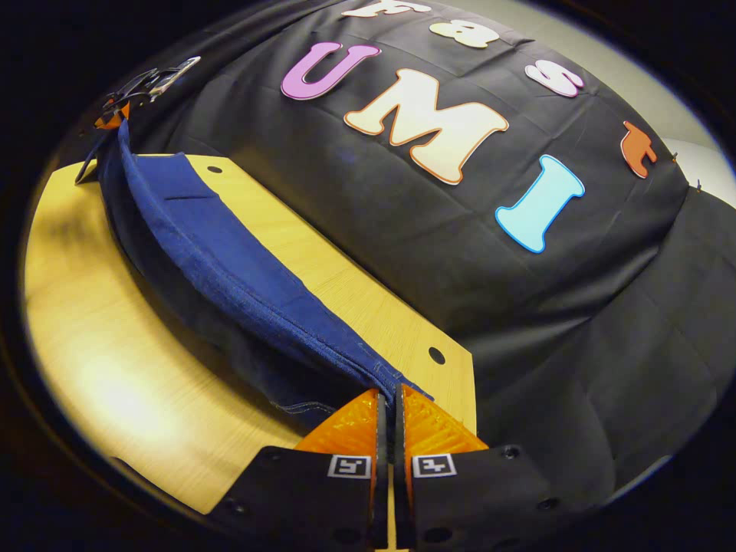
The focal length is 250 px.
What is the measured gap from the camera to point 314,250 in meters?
0.573

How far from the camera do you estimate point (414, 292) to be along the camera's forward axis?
66.2 centimetres

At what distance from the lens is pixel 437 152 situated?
0.501m

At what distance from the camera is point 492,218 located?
20.62 inches

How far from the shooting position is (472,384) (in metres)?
0.538

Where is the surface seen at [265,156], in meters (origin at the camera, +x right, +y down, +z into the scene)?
(-0.316, -0.404, 0.609)

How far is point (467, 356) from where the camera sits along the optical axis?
0.657 m

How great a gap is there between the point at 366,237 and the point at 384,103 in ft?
1.371

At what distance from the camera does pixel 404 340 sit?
51.7cm

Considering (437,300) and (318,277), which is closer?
(318,277)

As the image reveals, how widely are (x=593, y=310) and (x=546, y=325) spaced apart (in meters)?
0.201

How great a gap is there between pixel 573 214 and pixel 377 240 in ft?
1.803

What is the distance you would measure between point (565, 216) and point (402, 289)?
51.1cm

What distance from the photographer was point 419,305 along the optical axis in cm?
67.4

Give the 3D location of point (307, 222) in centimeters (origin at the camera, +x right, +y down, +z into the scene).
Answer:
(-17.2, -17.0, 66.5)
